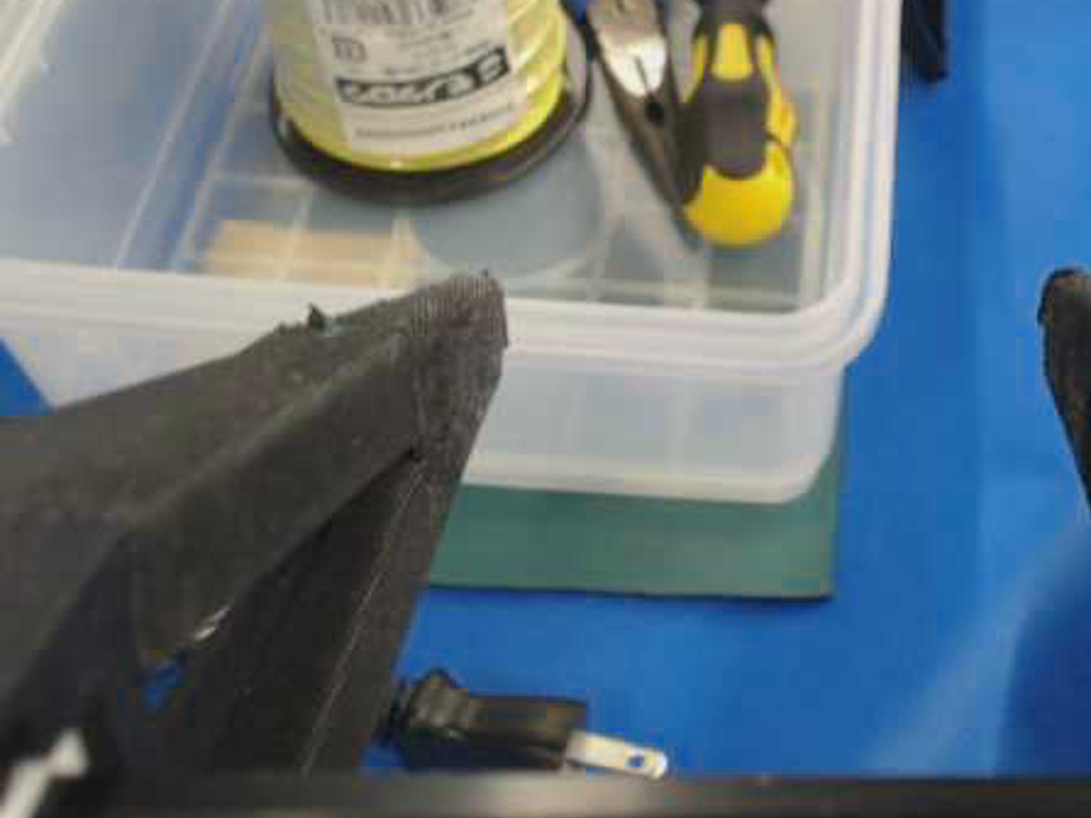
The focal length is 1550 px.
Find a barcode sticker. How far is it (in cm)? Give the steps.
Pixel: (416, 50)
Edge pixels: (323, 72), (508, 25)
Apparent size = √((508 - 323)² + (72 - 25)²) = 191 px
Real size ≈ 4.2 cm
Depth = focal length · real size / apparent size = 1550 · 4.2 / 191 = 34.1 cm
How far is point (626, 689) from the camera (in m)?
0.309
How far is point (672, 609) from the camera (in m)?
0.319
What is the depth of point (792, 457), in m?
0.315
